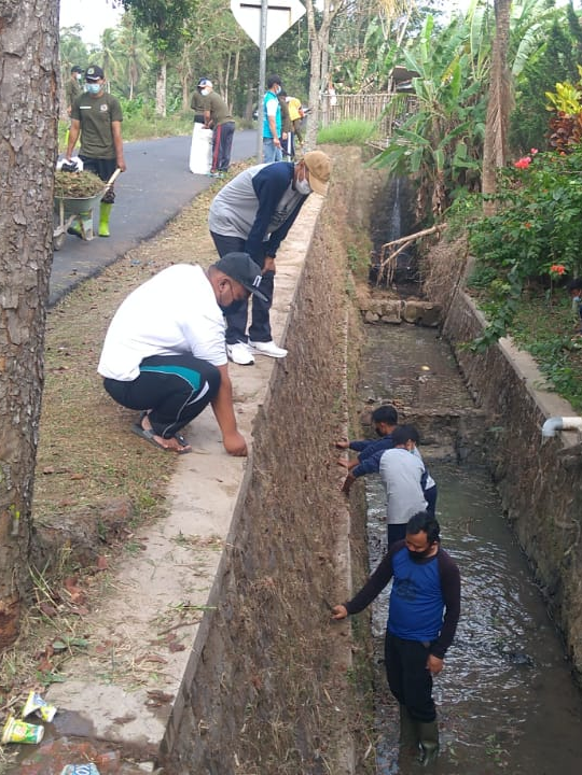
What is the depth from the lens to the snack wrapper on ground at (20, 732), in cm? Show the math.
Edge pixels: (2, 730), (44, 730)
Actual size across the line of sight ≈ 13.0 cm
Apparent size = 44 - 2 = 42 px
Focal length ≈ 980 px
Distance = focal length × actual size / apparent size = 980 × 13.0 / 42 = 303.3 cm
